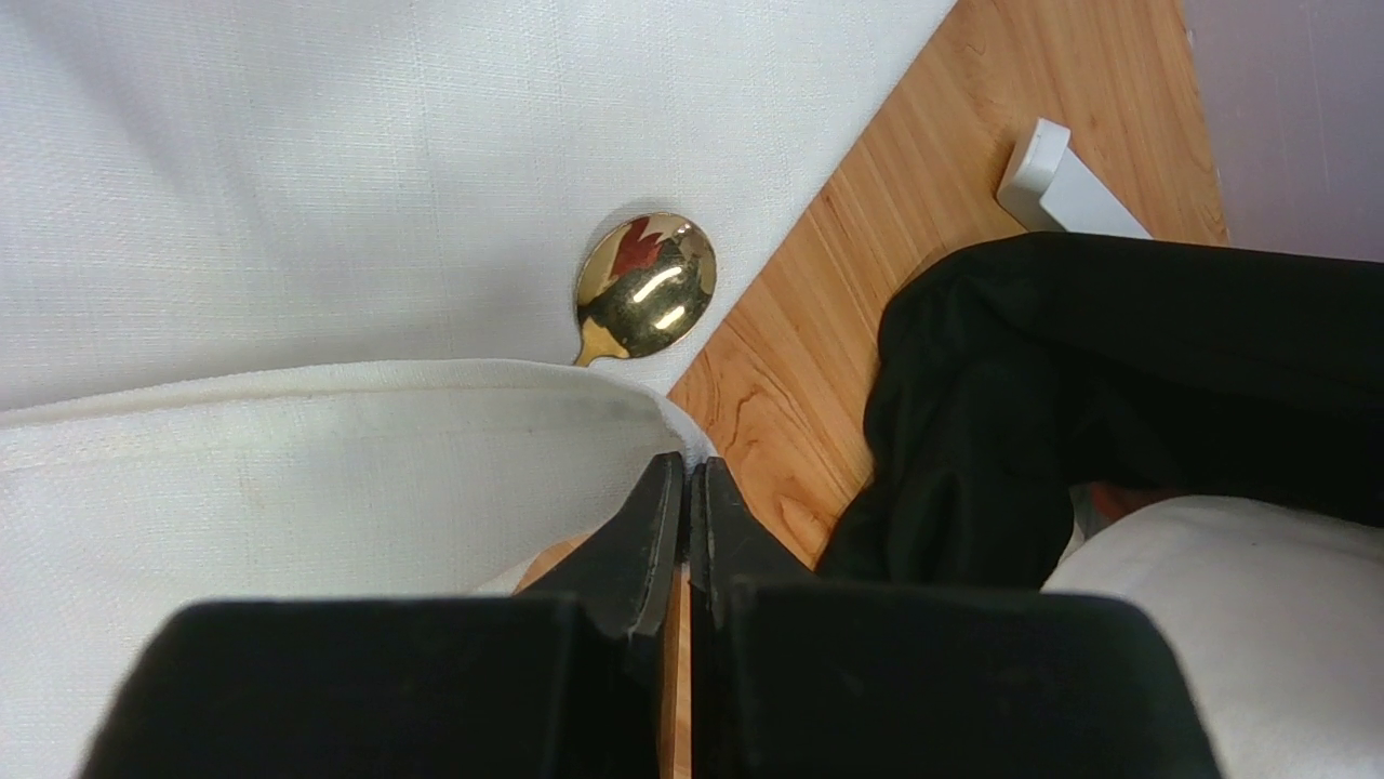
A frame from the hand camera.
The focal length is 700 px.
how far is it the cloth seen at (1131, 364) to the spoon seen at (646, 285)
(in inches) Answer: 7.0in
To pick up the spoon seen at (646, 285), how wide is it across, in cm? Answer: 4.1cm
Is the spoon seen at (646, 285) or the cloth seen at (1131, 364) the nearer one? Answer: The spoon
